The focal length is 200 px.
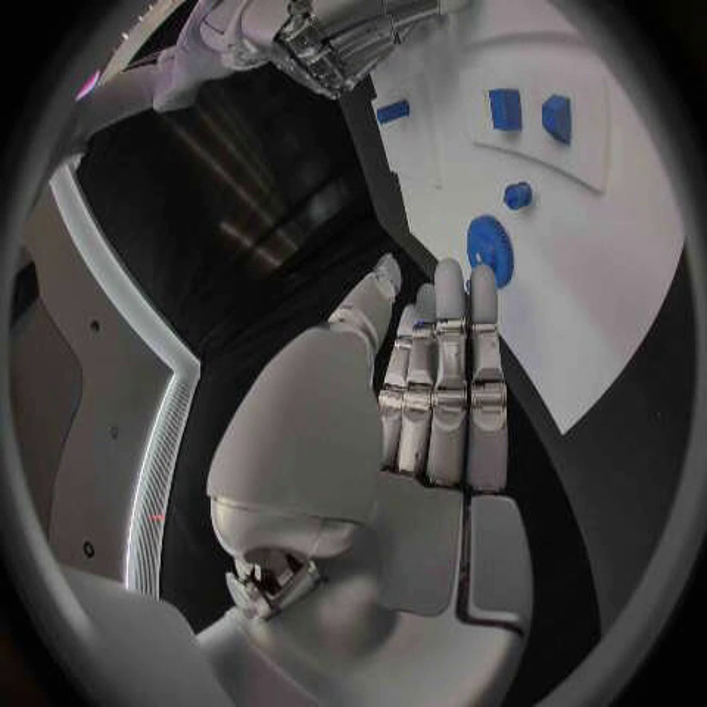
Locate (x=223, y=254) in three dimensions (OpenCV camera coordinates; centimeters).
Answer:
(-77.1, -46.6, 94.2)

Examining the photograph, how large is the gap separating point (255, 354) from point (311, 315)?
0.456 metres

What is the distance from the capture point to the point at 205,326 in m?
1.272

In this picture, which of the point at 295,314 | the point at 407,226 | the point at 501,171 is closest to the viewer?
the point at 501,171

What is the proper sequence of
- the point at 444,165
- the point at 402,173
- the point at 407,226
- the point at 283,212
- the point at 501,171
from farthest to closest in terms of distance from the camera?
the point at 283,212
the point at 407,226
the point at 402,173
the point at 444,165
the point at 501,171

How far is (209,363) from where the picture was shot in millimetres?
1441

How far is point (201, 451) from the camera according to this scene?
42.55 inches

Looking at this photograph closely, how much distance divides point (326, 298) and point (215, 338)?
1.009m

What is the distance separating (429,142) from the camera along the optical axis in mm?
171

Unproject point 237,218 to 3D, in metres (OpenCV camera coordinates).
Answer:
(-0.617, -0.564, 0.833)

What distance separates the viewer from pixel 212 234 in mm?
840

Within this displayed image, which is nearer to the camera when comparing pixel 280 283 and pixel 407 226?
pixel 407 226

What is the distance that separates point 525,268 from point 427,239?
223 mm

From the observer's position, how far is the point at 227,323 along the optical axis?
52.36 inches

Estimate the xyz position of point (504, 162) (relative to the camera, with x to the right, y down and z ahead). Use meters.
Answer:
(0.110, -0.116, 0.099)

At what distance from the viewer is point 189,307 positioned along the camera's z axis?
3.602ft

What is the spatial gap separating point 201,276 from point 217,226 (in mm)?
322

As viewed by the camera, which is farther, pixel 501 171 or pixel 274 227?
pixel 274 227

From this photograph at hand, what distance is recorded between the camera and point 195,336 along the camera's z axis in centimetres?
130.3

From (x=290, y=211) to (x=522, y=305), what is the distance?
1.054 m

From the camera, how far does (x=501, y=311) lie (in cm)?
19.2

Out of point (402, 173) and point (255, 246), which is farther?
point (255, 246)

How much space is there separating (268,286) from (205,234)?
18.92 inches
